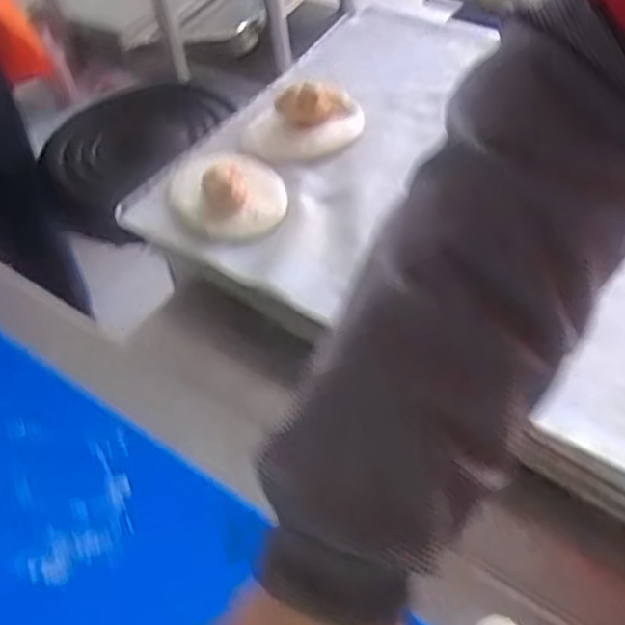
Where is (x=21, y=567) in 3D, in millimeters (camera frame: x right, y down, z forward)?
(-184, 161, 484)

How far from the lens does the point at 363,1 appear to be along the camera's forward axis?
7.285ft

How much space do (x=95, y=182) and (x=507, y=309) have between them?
837 millimetres

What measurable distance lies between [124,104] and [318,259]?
0.596 meters

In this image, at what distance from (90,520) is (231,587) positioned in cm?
10.4

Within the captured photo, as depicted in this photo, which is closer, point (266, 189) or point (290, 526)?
point (290, 526)

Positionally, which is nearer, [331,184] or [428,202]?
[428,202]

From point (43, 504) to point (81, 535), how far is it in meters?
0.037

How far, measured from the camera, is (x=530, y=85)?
1.049ft

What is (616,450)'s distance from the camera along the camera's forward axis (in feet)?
1.568

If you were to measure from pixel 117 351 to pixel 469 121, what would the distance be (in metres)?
0.379

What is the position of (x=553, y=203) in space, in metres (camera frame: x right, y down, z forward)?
(0.096, -0.044, 0.313)

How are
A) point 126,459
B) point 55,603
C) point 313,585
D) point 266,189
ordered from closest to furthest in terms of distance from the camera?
point 313,585
point 55,603
point 126,459
point 266,189

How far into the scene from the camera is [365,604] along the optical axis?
0.321 metres

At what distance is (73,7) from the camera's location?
2514 mm

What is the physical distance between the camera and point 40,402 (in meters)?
0.568

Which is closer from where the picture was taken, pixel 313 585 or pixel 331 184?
pixel 313 585

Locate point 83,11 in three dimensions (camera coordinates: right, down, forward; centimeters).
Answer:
(-78.2, -103.0, 255.3)

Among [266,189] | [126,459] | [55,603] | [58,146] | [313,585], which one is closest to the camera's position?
[313,585]

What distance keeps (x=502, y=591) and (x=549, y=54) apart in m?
0.297

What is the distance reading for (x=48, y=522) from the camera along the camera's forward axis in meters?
0.504

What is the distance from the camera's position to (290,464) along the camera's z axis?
32.8cm

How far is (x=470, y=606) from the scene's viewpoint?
0.447 metres
